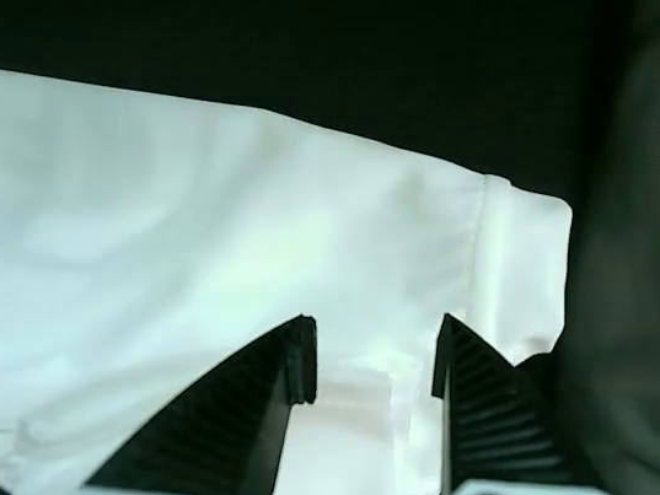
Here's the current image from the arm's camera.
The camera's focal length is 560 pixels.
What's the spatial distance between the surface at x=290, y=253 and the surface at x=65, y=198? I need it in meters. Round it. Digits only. 0.08
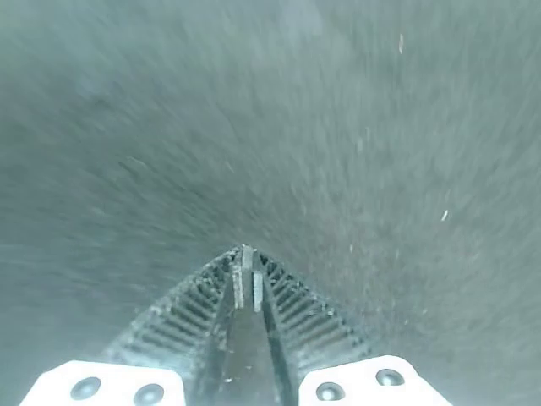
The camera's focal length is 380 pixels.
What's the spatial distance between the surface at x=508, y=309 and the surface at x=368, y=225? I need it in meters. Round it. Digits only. 0.07
